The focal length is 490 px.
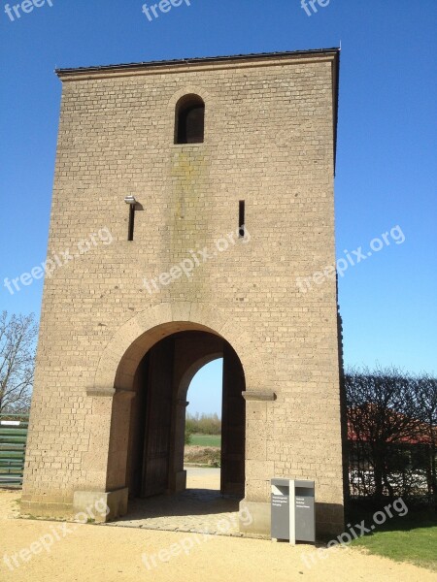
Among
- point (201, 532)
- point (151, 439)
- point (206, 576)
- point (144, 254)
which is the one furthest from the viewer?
point (151, 439)

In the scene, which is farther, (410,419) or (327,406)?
(410,419)

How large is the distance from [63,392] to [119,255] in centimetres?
294

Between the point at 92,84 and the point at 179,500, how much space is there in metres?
10.1

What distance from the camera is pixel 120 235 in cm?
1026

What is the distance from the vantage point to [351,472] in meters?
11.5

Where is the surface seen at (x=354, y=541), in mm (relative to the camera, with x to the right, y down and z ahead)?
(2269, 4174, 8172)

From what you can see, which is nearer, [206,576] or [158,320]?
[206,576]

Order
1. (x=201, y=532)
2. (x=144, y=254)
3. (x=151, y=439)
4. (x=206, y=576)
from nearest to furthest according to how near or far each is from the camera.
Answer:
(x=206, y=576), (x=201, y=532), (x=144, y=254), (x=151, y=439)

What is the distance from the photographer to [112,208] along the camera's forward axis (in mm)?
10453

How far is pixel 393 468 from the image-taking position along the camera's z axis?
11211 mm

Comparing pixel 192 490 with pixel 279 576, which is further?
pixel 192 490

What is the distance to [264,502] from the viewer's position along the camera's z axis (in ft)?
27.8

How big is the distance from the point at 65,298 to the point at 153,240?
7.10 ft

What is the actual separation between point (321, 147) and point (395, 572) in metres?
7.56

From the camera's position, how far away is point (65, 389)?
957 centimetres

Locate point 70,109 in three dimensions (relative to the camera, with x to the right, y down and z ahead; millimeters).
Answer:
(-3383, -4160, 11227)

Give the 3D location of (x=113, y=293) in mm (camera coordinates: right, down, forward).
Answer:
(-2129, 49, 9930)

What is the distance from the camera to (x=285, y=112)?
10.4m

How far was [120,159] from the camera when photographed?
10734mm

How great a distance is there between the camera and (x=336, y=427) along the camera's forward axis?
8.64 m

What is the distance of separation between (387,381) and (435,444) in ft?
5.60

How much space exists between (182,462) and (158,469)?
1389 mm
